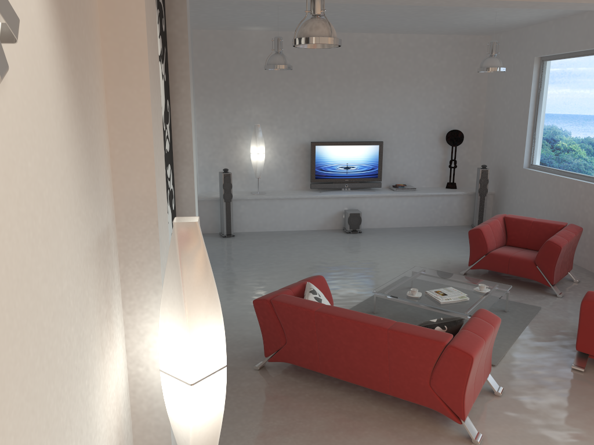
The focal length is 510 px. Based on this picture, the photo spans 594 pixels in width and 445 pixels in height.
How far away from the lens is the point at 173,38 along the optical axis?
16.1ft

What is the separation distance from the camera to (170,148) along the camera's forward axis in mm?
4986

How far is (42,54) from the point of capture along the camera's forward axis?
5.07 feet

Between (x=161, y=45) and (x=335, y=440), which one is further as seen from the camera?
(x=161, y=45)

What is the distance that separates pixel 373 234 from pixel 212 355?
6926mm

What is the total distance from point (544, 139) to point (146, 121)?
7.62m

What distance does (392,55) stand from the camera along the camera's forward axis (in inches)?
373

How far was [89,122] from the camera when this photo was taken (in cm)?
206

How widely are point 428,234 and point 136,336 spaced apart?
7.23m

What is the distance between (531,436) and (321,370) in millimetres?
1571

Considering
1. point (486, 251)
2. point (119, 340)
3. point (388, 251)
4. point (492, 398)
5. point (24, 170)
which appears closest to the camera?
point (24, 170)

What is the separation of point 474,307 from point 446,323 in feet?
4.81

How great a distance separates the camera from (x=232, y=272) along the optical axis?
23.2ft

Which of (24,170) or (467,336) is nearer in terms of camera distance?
(24,170)

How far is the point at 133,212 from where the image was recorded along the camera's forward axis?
8.13ft

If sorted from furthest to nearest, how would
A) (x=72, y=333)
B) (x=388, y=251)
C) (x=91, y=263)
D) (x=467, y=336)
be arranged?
(x=388, y=251)
(x=467, y=336)
(x=91, y=263)
(x=72, y=333)

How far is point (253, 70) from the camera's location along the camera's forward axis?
921 cm

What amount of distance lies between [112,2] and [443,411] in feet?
10.6

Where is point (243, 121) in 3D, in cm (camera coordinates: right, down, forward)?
(-97, -185, 939)

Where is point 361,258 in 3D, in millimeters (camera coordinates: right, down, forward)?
(968, 542, 7697)

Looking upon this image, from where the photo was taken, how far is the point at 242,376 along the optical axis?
173 inches

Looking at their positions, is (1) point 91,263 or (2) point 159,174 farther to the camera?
(2) point 159,174

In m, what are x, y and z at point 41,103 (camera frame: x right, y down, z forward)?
(-0.76, -0.35, 1.53)
